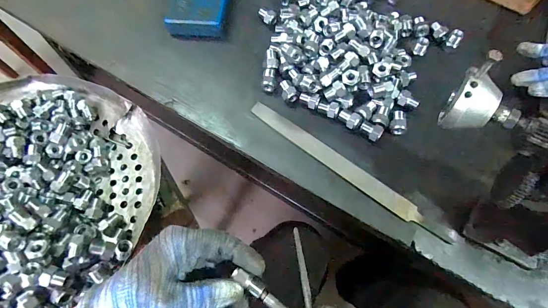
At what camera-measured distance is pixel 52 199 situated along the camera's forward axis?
1.411 ft

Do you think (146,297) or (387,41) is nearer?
(146,297)

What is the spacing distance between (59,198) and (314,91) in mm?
379

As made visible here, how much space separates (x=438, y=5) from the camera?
53.7cm

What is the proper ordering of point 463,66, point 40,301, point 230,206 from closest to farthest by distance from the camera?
point 40,301, point 463,66, point 230,206

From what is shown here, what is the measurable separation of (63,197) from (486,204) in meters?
0.544

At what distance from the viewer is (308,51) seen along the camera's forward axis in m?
0.470

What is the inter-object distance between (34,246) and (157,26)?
0.388m

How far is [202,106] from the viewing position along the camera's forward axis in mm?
476

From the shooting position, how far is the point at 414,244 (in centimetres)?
38.3

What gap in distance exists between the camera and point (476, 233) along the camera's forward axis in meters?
0.381

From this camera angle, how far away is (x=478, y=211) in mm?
382

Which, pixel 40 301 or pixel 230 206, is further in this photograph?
pixel 230 206

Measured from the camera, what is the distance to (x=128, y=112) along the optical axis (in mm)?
498

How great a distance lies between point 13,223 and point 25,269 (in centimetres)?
6.2

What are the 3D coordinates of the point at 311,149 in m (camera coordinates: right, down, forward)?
(0.051, -0.006, 0.436)

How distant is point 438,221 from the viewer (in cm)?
39.2

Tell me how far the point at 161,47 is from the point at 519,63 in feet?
1.834

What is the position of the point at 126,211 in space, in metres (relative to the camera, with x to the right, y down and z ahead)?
(-0.208, 0.081, 0.452)

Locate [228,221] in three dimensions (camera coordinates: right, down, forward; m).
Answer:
(-0.141, 0.206, 0.986)

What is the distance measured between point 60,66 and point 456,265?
1021mm

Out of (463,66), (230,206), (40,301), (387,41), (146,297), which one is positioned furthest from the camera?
(230,206)
